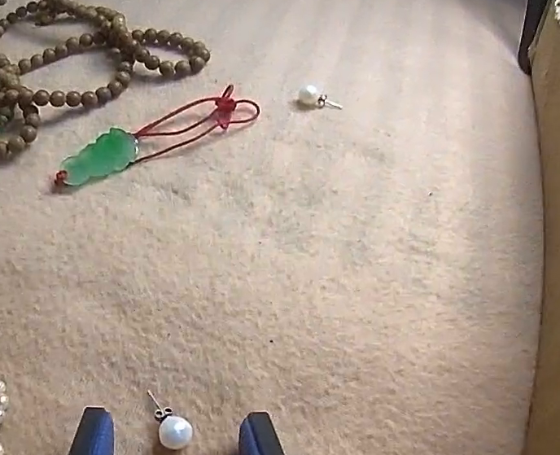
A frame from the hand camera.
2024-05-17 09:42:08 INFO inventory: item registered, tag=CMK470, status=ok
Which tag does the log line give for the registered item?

The tag in the log line is CMK470.

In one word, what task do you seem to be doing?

Grasping

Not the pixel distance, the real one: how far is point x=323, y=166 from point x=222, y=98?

approx. 48 mm

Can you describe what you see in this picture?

Two blue gripper fingers are on either side of a pearl earring on a beige fuzzy surface, with another pearl earring, a green pendant on a red cord and a string of brown beads further away.

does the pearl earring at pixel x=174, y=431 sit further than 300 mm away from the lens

no

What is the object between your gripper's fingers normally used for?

It is normally worn on the ear as jewellery.

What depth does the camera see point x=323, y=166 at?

approx. 187 mm

